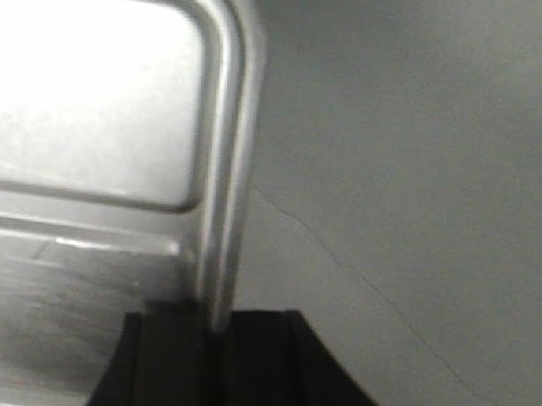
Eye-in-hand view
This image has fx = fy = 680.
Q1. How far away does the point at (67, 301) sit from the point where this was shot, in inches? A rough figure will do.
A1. 5

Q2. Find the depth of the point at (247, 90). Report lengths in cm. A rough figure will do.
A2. 11

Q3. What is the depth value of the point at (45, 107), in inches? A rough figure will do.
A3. 4

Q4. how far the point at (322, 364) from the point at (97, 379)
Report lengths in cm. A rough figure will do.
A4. 5

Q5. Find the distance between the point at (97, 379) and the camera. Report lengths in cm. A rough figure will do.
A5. 13

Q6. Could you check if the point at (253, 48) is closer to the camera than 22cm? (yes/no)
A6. yes

